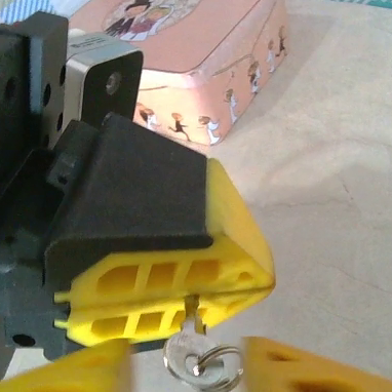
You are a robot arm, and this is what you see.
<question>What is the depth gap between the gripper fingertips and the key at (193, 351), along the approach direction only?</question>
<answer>Around 0.8 cm.</answer>
